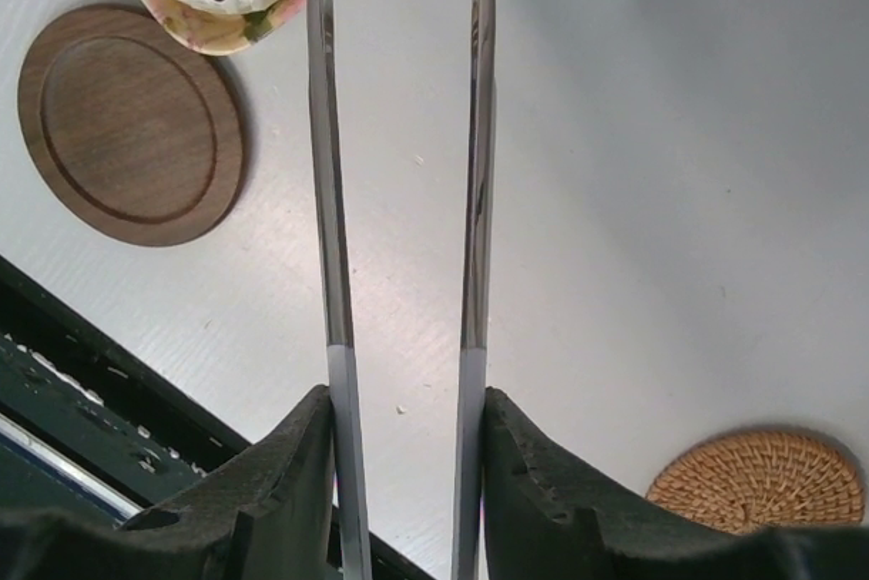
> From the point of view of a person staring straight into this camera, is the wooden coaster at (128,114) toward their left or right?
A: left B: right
B
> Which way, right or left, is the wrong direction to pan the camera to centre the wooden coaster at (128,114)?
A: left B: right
B
